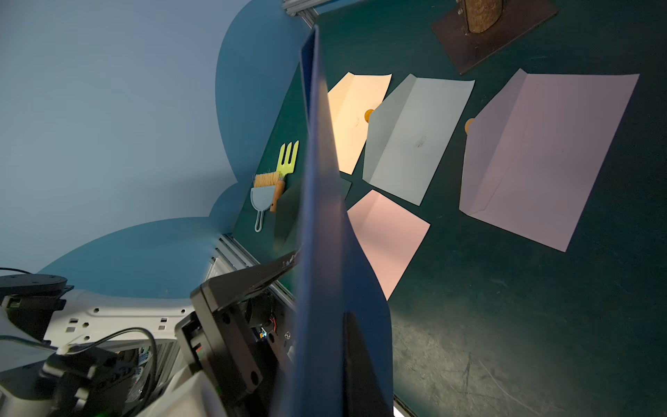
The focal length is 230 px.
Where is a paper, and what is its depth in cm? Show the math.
Pixel: (415, 119)
Edge pixels: (375, 111), (447, 144)
Size in pixels = sqrt((447 - 375)^2 + (144 - 111)^2) = 79 px
Actual size ≈ 14.2 cm
Depth = focal length * actual size / size in pixels = 230 * 14.2 / 79 = 41.3 cm
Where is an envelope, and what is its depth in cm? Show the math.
Pixel: (540, 133)
Edge pixels: (501, 227), (565, 74)
Size in pixels = sqrt((565 - 501)^2 + (227 - 74)^2) = 166 px
Actual size ≈ 21.9 cm
Depth = focal length * actual size / size in pixels = 230 * 21.9 / 166 = 30.3 cm
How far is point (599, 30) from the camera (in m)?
0.317
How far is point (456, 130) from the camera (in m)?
0.398
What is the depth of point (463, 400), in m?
0.303
